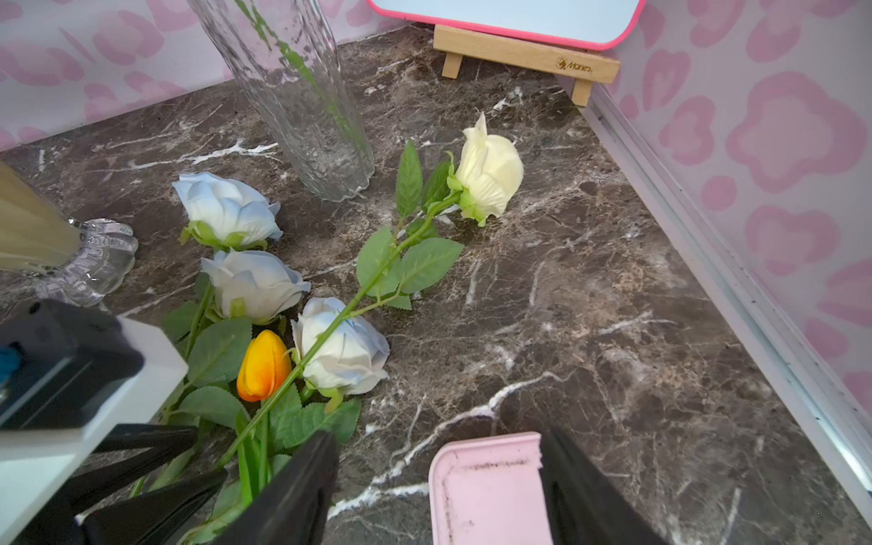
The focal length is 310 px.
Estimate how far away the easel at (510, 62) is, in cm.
32.9
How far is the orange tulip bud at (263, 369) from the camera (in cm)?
20.9
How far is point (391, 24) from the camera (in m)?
0.427
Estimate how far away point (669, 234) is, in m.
0.276
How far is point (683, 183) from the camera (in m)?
0.351
